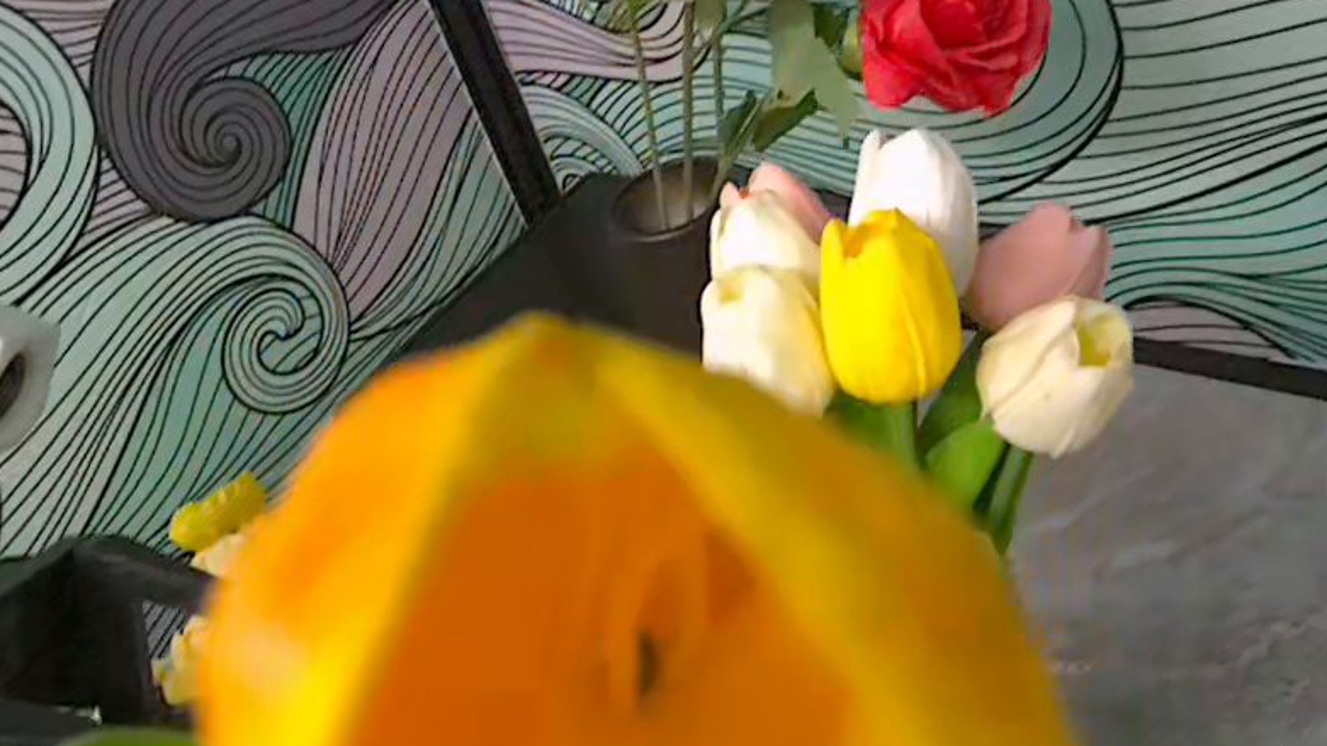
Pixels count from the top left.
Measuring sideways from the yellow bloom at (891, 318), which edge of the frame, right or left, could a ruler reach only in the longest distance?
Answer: left
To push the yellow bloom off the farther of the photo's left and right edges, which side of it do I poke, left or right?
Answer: right
